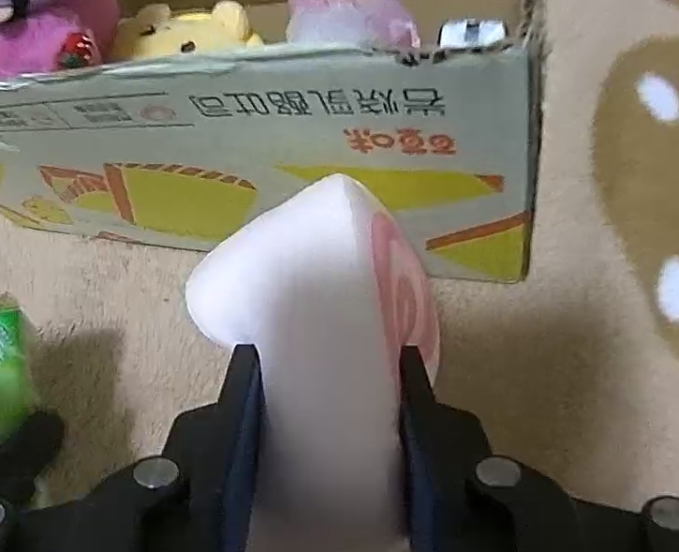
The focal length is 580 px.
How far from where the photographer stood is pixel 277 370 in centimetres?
10.7

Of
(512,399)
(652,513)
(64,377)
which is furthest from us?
(64,377)

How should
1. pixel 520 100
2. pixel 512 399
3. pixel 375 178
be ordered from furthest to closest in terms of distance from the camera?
pixel 512 399
pixel 375 178
pixel 520 100

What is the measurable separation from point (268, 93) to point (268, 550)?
3.67 inches

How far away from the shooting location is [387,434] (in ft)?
0.319

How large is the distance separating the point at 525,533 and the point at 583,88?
0.194 meters

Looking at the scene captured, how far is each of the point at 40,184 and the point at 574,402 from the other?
0.201 metres

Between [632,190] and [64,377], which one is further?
[64,377]

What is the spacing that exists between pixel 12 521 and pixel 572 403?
0.501ft

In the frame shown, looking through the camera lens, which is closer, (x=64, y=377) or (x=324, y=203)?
(x=324, y=203)

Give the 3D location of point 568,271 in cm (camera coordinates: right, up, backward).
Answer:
(7.7, 0.0, -18.3)

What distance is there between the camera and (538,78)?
100 mm

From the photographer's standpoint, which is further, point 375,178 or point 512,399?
point 512,399

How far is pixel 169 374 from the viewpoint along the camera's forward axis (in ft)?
0.675

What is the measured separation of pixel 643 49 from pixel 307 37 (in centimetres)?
14.6

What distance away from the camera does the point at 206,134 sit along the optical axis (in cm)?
13.7

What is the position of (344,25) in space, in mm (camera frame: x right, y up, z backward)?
(2, 85, -184)

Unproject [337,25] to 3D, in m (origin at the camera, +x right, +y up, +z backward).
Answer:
(0.000, 0.085, -0.184)

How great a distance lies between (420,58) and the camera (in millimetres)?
98

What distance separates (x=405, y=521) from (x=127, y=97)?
109 mm

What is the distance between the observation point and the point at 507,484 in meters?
0.077

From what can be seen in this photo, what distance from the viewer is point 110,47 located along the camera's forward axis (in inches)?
8.74

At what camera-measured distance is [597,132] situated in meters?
0.200
